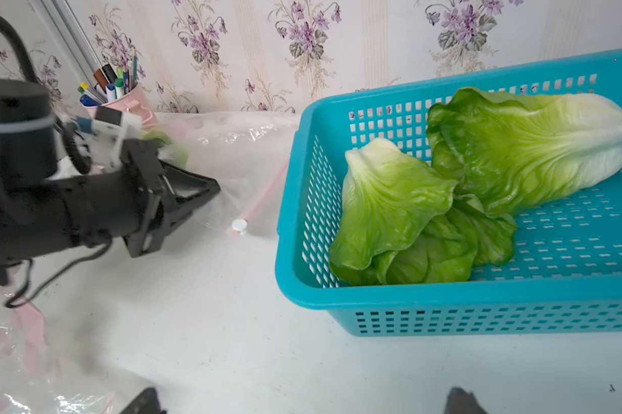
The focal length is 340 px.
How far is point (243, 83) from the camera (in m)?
0.66
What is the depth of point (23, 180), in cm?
24.7
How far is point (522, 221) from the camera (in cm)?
34.7
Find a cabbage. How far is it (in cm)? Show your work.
Position in the image: (523, 148)
Opposite edges: (529, 208), (534, 95)
Size in the image = sqrt((534 - 529)**2 + (208 - 95)**2) = 113 px
Physical size ~ 9.9 cm
Depth = focal length * physical size / size in the image = 340 * 9.9 / 113 = 29.8 cm
